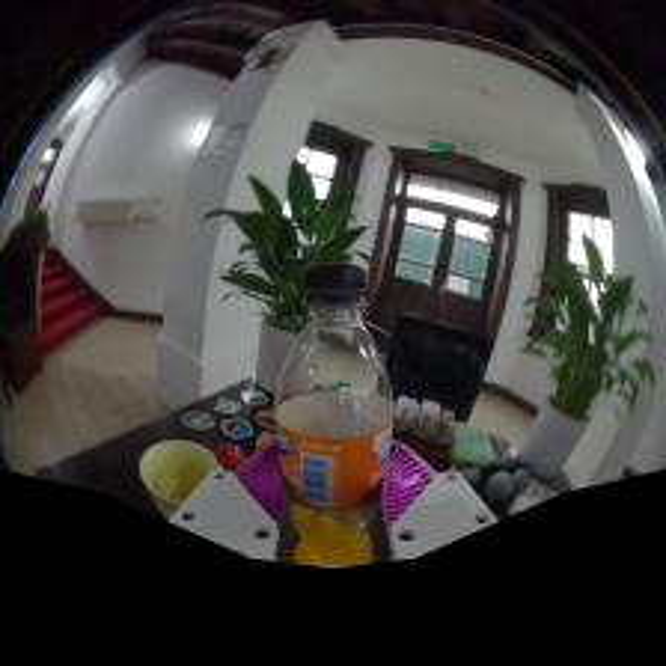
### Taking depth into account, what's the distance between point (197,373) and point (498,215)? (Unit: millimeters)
3870mm

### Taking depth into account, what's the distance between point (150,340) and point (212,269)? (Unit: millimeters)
1940mm

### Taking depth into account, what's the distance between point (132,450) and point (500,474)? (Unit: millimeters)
611mm

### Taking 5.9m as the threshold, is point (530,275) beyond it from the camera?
nope

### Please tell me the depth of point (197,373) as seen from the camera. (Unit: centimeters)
120.3cm

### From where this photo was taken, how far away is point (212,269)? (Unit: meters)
1.101m

